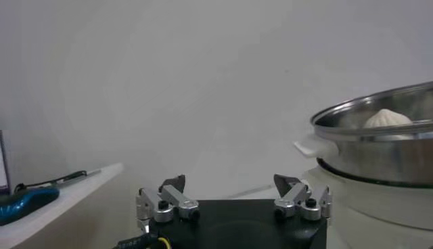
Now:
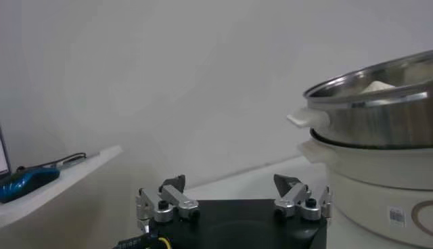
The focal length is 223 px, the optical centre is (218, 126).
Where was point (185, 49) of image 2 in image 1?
[191, 69]
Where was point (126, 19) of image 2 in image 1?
[134, 38]
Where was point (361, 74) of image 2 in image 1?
[368, 100]
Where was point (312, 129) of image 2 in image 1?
[319, 158]
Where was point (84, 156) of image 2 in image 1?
[84, 174]
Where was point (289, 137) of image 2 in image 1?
[293, 159]
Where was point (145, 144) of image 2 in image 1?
[148, 161]
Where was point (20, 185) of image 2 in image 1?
[18, 206]
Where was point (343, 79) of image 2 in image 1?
[350, 104]
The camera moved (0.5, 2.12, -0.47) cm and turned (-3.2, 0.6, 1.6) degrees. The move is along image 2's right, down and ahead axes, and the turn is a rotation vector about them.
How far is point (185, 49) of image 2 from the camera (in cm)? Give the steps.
Same point in image 1: (191, 69)
Lens distortion: small
With the camera's turn undone = (191, 69) rotated by (3.2, -0.6, -1.6) degrees = (186, 56)
Parallax in y = 56 - 49 = 7 px, too small to triangulate
Depth by eye ≈ 63.5 cm
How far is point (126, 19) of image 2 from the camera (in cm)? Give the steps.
Same point in image 1: (134, 38)
Lens distortion: small
With the camera's turn undone = (134, 38) rotated by (3.2, -0.6, -1.6) degrees = (127, 25)
Parallax in y = 25 - 19 = 6 px, too small to triangulate
Depth by eye ≈ 61.9 cm
